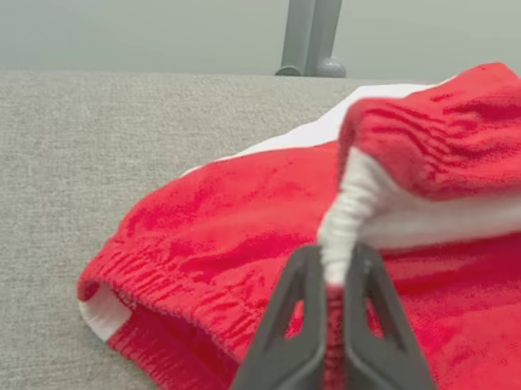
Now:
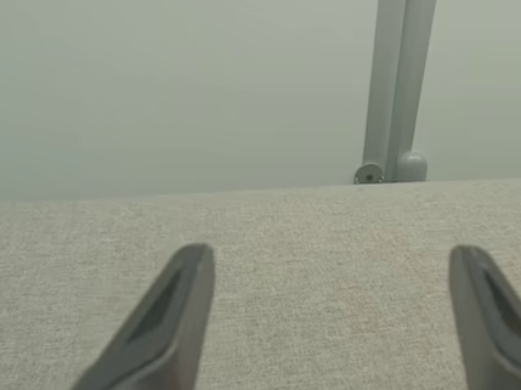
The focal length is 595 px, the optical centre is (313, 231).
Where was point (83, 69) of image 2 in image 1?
out of view
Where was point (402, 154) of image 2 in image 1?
[322, 58]
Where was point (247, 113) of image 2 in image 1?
[163, 3]
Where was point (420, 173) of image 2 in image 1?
[339, 75]
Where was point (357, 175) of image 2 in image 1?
[277, 73]
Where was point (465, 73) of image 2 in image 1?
out of view
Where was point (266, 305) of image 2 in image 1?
[167, 170]
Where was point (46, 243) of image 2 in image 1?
out of view
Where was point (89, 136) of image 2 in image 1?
out of view
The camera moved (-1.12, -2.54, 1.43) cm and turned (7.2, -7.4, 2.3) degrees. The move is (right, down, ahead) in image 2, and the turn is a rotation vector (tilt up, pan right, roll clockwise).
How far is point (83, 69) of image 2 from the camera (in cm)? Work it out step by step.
In image 1: out of view, so can't triangulate
Depth by eye: about 60.1 cm
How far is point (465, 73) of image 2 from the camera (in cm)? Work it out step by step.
In image 1: out of view, so can't triangulate
Depth by eye: about 70.0 cm
